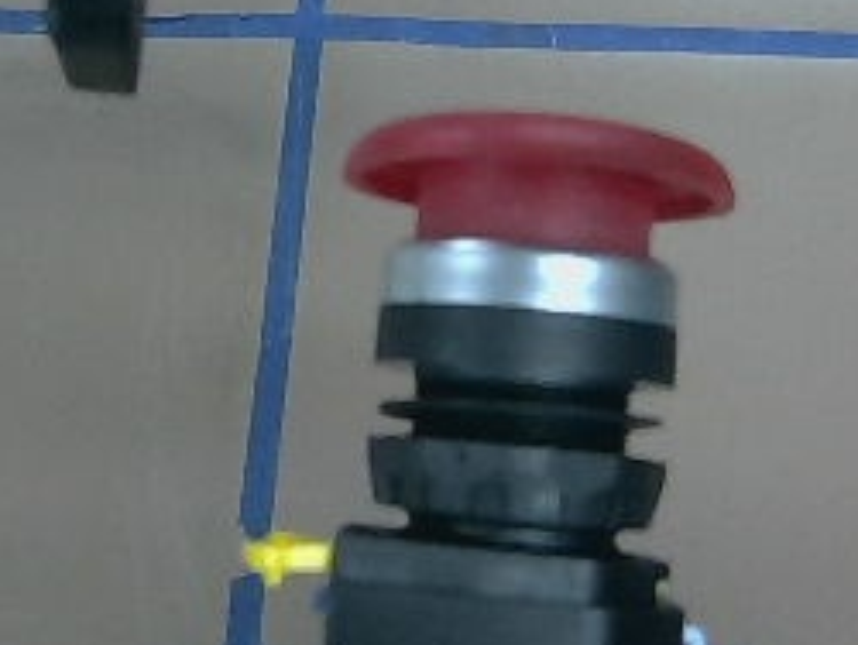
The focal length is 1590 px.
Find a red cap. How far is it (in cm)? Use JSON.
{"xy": [513, 176], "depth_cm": 14.4}
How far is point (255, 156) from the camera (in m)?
0.538
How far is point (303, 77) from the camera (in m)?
0.549
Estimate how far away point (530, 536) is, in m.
0.141
